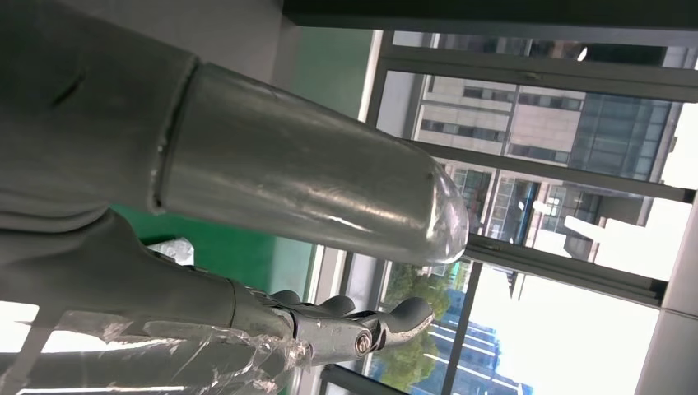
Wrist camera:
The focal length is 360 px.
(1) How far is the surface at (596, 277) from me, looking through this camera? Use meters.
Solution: Roughly 1.76 m from the viewpoint.
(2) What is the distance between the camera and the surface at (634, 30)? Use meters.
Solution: About 0.29 m.
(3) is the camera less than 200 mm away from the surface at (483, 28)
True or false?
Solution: False
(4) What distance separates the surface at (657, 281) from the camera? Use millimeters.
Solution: About 1637 mm from the camera.
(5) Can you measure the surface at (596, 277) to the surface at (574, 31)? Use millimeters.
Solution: Looks like 1861 mm.
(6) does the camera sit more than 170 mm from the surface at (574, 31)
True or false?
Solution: True
